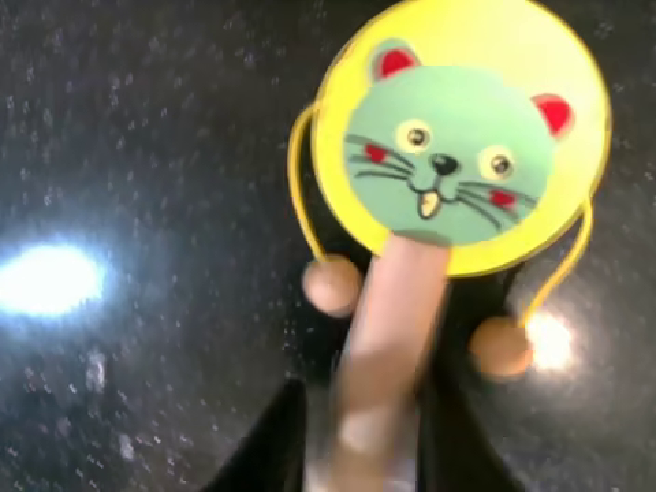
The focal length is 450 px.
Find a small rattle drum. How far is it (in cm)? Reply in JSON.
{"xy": [462, 137], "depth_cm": 7.5}
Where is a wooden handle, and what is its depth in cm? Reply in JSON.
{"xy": [386, 328], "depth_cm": 8.2}
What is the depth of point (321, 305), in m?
0.089
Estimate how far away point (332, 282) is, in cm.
8.7
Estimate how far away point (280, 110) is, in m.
0.089
